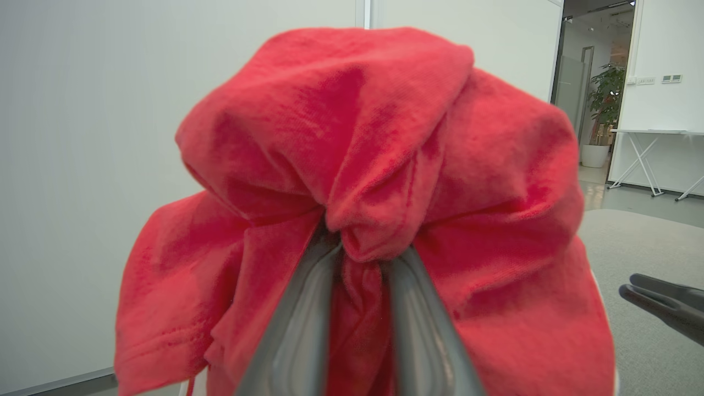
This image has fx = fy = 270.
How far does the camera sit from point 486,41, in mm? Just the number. 923
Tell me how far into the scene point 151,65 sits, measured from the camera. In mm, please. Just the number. 553
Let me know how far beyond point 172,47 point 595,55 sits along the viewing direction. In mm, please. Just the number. 2408
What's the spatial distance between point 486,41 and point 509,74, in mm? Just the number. 171
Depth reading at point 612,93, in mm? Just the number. 3017
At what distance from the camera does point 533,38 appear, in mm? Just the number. 1015
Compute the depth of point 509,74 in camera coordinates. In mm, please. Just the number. 1001
